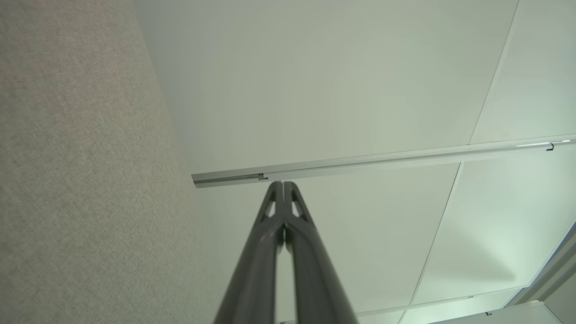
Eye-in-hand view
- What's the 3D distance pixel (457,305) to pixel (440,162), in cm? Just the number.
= 113.7
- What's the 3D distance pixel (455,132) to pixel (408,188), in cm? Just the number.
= 25.4
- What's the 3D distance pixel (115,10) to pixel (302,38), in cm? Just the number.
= 43.7
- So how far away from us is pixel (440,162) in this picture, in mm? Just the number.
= 794
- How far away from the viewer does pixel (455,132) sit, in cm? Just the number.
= 72.9
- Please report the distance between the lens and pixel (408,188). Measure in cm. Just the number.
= 85.4
